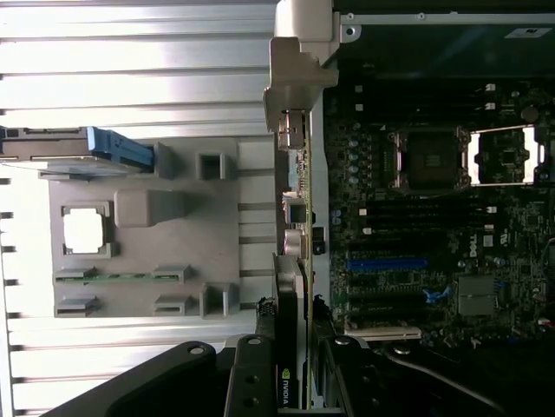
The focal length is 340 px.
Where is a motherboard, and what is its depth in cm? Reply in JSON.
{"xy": [442, 191], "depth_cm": 39.1}
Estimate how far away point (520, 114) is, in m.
0.389
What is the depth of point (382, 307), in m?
0.398
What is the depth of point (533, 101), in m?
0.391
